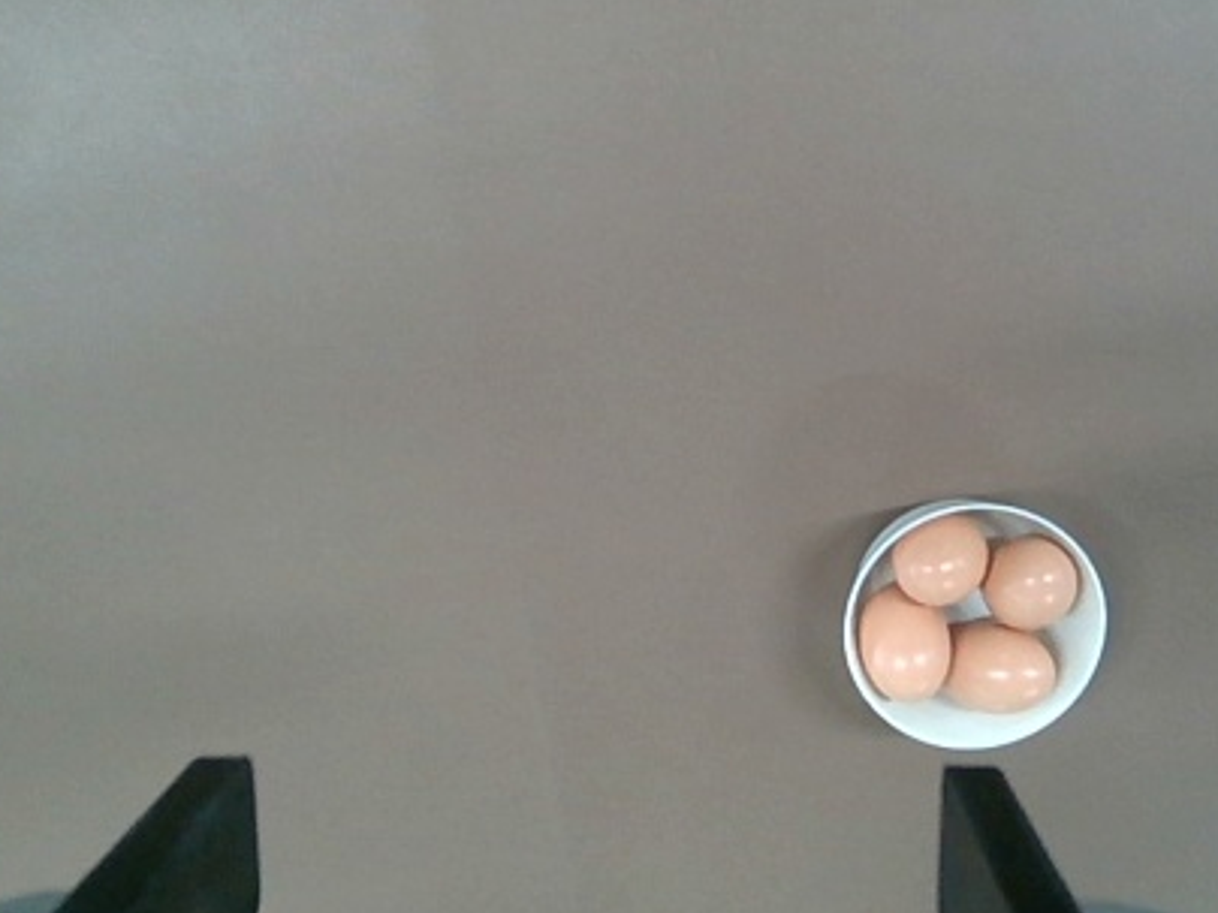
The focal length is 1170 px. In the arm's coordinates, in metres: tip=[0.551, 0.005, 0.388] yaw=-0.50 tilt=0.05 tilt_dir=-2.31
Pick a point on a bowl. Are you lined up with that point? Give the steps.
Bowl: pixel (936, 721)
Going straight down, the gripper lands at: (664, 356)
Error right in the image ≈ 0.122 m
Error up in the image ≈ -0.163 m
Image right, in the arm's axes = (cos(yaw), sin(yaw)) = (cos(-0.50), sin(-0.50)) = (0.878, -0.479)
Image up, in the arm's axes = (-sin(yaw), cos(yaw)) = (0.479, 0.878)
Move = error right × image right + error up × image up = 0.122 × (0.878, -0.479) + (-0.163) × (0.479, 0.878) = (0.029, -0.202) m
New position = tip + move = (0.551, 0.005) + (0.029, -0.202) = (0.580, -0.197) m
Length of the move = √(0.029² + (-0.202)²) = 0.204 m
Lined up (within 0.02 m)? 0.204 ≥ 0.02, so no
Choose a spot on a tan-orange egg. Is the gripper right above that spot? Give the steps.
Tan-orange egg: pixel (1002, 664)
Going straight down, the gripper lands at: (664, 356)
Error right in the image ≈ 0.145 m
Error up in the image ≈ -0.126 m
Image right, in the arm's axes = (cos(yaw), sin(yaw)) = (cos(-0.50), sin(-0.50)) = (0.878, -0.479)
Image up, in the arm's axes = (-sin(yaw), cos(yaw)) = (0.479, 0.878)
Move = error right × image right + error up × image up = 0.145 × (0.878, -0.479) + (-0.126) × (0.479, 0.878) = (0.067, -0.180) m
New position = tip + move = (0.551, 0.005) + (0.067, -0.180) = (0.618, -0.175) m
Length of the move = √(0.067² + (-0.180)²) = 0.192 m
Lined up (within 0.02 m)? 0.192 ≥ 0.02, so no
